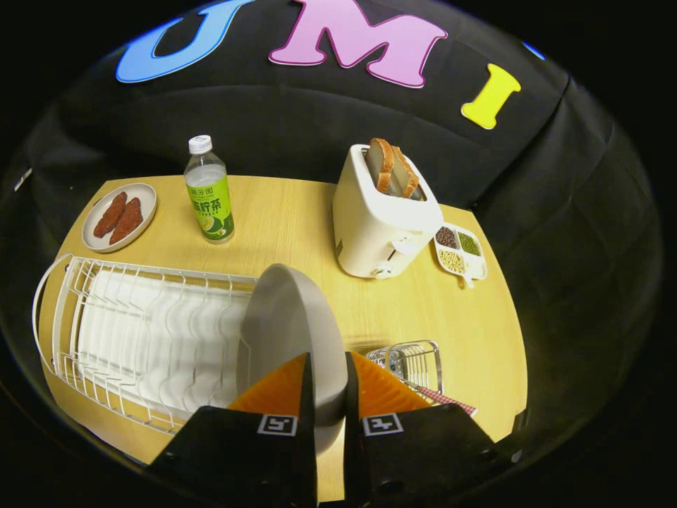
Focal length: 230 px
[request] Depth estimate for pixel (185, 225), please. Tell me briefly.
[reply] The camera is 356 mm from pixel (185, 225).
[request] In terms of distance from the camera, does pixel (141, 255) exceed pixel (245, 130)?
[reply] no
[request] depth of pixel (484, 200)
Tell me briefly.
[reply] Roughly 811 mm from the viewpoint.
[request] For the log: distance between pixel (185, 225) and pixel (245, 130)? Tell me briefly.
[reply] Best guess: 276 mm.
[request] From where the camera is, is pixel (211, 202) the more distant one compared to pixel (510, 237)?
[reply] no
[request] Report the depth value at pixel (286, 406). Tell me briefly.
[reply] I'd say 74 mm.
